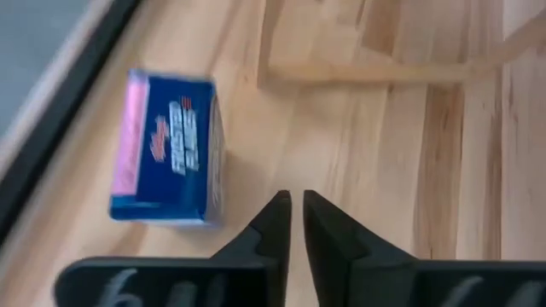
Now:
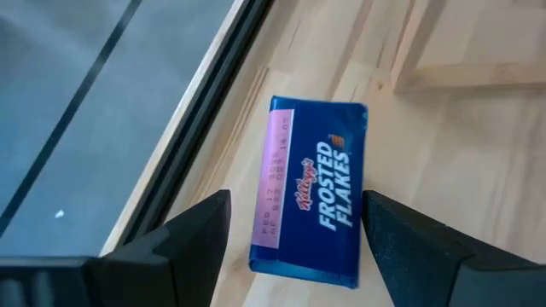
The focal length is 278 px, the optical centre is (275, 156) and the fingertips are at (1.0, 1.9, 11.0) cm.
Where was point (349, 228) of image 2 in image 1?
[196, 171]
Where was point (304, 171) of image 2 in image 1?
[158, 127]
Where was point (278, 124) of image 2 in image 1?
[136, 94]
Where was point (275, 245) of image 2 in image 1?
[133, 190]
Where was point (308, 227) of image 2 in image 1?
[165, 174]
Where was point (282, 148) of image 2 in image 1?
[139, 112]
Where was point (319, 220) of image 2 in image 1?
[171, 165]
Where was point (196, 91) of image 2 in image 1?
[61, 76]
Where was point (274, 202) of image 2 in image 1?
[132, 154]
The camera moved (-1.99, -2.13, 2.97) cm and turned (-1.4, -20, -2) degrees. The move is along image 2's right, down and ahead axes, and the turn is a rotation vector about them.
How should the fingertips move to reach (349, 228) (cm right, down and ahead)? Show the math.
In image 1: (196, 171)
Lens distortion: small
Without the rotation = (196, 171) rotated by (1.4, 20, 2) degrees = (295, 163)
Shift in y = 163 − 228 = -65 px
Pixels from centre = 163 − 156 = 7 px
Depth = (focal length × move down − pixels from centre × move ahead) / shift = (278 × (-2.13) − 7 × 2.97) / (-65) = (-592.14 − 20.79) / (-65) = -612.93 / (-65) = 9.4 cm
Right of the camera = (x − centre x) × depth / focal length = (349 − 275) × 9.4 / 278 = 2.5 cm
Down from the camera = (y − centre y) × depth / focal length = (228 − 156) × 9.4 / 278 = 2.4 cm
From the fingertips = (right, down, depth) − fingertips = (2.5, 2.4, 9.4) − (1.0, 1.9, 11.0) = (1.5, 0.5, -1.6) cm
Between the fingers? yes
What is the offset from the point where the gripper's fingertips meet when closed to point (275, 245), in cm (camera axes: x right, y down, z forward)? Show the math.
In image 1: (133, 190)
Lens distortion: small
Without the rotation = (133, 190) rotated by (1.4, 20, 2) degrees = (240, 177)
Shift in y = 177 − 245 = -68 px
Pixels from centre = 177 − 156 = 21 px
Depth = (focal length × move down − pixels from centre × move ahead) / shift = (278 × (-2.13) − 21 × 2.97) / (-68) = (-592.14 − 62.37) / (-68) = -654.51 / (-68) = 9.6 cm
Right of the camera = (x − centre x) × depth / focal length = (275 − 275) × 9.6 / 278 = 0.0 cm
Down from the camera = (y − centre y) × depth / focal length = (245 − 156) × 9.6 / 278 = 3.1 cm
From the fingertips = (right, down, depth) − fingertips = (0.0, 3.1, 9.6) − (1.0, 1.9, 11.0) = (-1.0, 1.2, -1.4) cm
Between the fingers? yes
